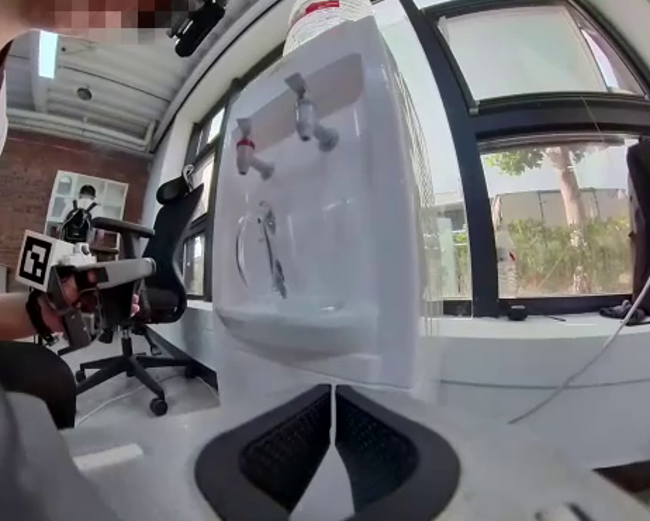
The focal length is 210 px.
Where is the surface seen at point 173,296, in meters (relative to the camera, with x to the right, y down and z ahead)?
(-0.681, 0.150, 0.837)

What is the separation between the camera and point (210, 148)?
1.905 m

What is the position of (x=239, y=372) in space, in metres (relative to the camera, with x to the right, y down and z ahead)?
(-0.117, 0.150, 0.254)

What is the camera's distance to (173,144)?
2168 millimetres

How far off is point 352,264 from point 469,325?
0.427m

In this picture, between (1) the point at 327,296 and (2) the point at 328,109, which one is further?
(2) the point at 328,109

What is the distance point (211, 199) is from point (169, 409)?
1525mm

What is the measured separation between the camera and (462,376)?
330 mm

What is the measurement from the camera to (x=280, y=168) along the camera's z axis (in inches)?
11.25

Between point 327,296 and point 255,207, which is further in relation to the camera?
point 255,207

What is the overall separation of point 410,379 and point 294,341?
0.109 m

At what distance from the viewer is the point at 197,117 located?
2222mm

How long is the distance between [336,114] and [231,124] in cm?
21.2

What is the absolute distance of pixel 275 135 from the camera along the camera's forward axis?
0.294 metres

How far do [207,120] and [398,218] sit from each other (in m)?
3.084

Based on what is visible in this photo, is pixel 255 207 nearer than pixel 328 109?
No

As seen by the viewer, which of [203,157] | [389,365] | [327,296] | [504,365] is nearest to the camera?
[389,365]

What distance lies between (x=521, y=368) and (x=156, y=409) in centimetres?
111.7

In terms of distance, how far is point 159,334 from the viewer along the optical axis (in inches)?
58.43

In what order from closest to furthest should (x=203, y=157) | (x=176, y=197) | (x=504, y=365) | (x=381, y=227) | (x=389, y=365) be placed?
1. (x=389, y=365)
2. (x=381, y=227)
3. (x=504, y=365)
4. (x=176, y=197)
5. (x=203, y=157)

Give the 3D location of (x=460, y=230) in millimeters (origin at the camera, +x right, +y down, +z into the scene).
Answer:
(460, -110, 645)

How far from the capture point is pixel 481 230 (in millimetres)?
549

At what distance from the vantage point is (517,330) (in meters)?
0.339
